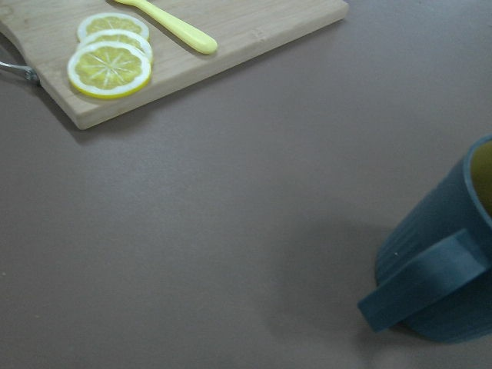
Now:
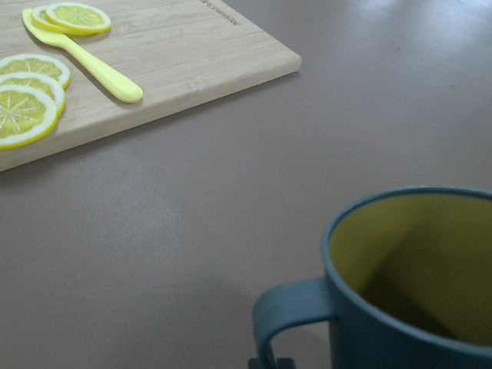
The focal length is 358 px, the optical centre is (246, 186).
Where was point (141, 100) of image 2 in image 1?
[216, 51]
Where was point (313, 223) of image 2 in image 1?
[381, 155]
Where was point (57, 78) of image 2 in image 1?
[140, 34]
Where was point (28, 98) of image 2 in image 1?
[123, 53]
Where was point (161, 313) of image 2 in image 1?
[269, 229]
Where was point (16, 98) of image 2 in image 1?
[113, 53]
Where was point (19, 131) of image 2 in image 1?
[123, 82]
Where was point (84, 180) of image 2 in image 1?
[179, 124]
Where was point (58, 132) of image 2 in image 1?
[153, 82]
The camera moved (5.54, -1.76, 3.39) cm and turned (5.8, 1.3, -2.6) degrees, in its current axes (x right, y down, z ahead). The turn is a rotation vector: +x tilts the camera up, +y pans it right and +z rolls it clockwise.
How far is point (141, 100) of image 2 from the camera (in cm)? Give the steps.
Same point in image 1: (216, 51)
Lens distortion: small
With the camera's turn undone = (216, 51) rotated by (-5.8, -1.3, 2.6) degrees = (214, 89)
Shift in x = 214 − 141 = 73 px
Pixels from centre = 214 − 246 = -32 px
Depth = (focal length × move right − pixels from centre × move ahead) / shift = (358 × 5.54 − (-32) × 3.39) / 73 = (1983.32 − (-108.48)) / 73 = 2091.8 / 73 = 28.7 cm
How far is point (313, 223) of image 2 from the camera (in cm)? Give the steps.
Same point in image 1: (381, 155)
Lens distortion: small
With the camera's turn undone = (381, 155) rotated by (-5.8, -1.3, 2.6) degrees = (372, 197)
Shift in x = 372 − 313 = 59 px
Pixels from centre = 372 − 246 = 126 px
Depth = (focal length × move right − pixels from centre × move ahead) / shift = (358 × 5.54 − 126 × 3.39) / 59 = (1983.32 − 427.14) / 59 = 1556.18 / 59 = 26.4 cm
